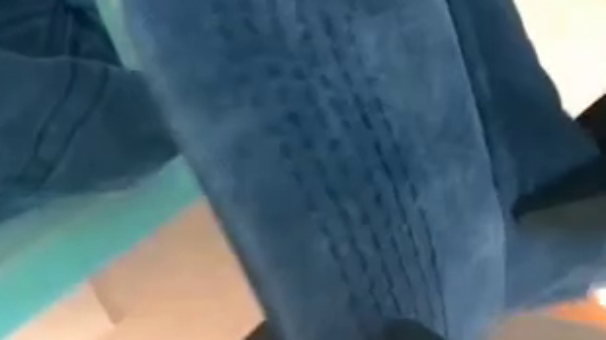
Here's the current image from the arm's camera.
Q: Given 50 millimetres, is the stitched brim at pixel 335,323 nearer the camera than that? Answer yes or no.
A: No
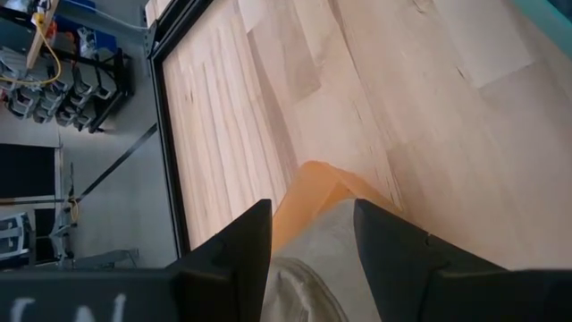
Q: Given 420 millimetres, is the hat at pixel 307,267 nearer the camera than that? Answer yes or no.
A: Yes
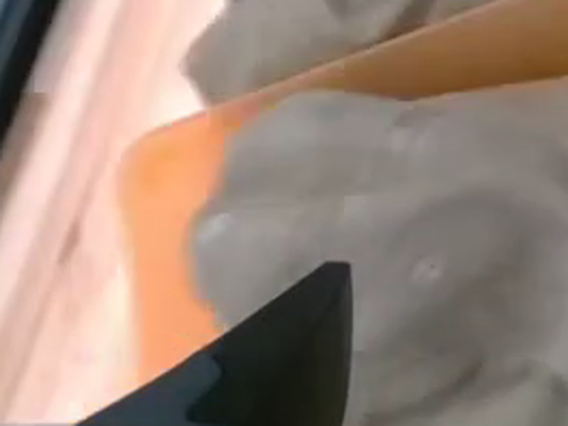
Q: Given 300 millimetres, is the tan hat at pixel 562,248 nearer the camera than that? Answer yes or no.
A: Yes
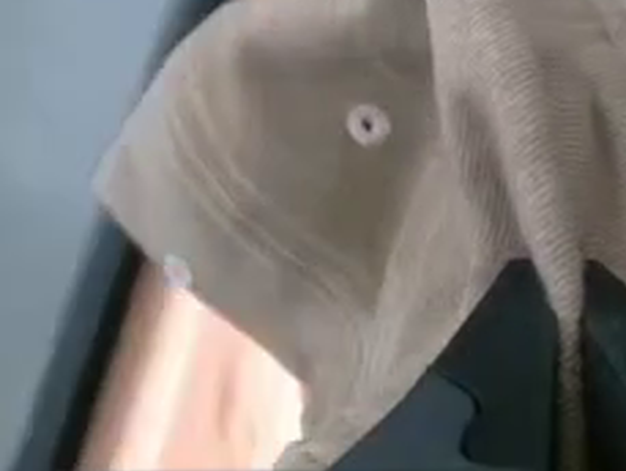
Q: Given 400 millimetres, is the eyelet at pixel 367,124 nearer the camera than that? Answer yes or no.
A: Yes
